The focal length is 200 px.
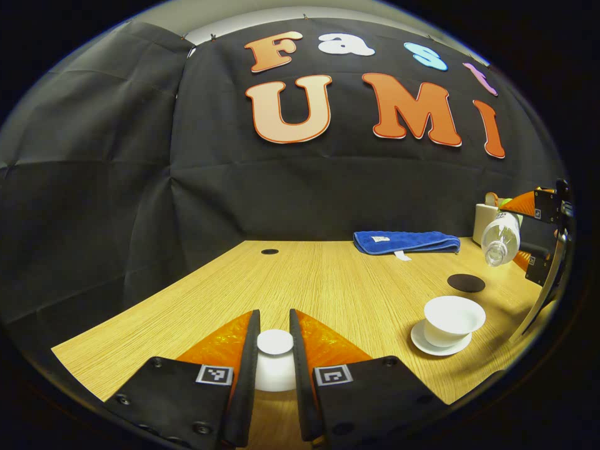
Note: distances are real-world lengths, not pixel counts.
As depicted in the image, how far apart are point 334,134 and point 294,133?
0.472ft

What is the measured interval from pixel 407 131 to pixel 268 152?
1.709 feet

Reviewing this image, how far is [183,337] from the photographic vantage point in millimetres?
187

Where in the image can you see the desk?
(322, 281)

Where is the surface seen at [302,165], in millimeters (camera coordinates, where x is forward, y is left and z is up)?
(682, -14, 240)

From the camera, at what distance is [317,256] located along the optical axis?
59.8 cm

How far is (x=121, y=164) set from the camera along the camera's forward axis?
395 mm

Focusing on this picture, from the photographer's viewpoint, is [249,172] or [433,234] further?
[249,172]

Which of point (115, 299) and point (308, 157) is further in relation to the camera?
point (308, 157)

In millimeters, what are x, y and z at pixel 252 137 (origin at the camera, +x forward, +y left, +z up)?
(668, 168, 375)

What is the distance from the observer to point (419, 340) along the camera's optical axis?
174 millimetres

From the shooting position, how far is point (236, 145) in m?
0.67

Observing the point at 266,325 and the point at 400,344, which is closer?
the point at 400,344

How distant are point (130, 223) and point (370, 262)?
72.5 cm

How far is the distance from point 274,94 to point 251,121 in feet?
0.52

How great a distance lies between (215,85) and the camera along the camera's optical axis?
1.958 feet

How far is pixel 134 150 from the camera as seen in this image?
17.08 inches

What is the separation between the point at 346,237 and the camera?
73.1 centimetres

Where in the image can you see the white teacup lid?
(275,359)
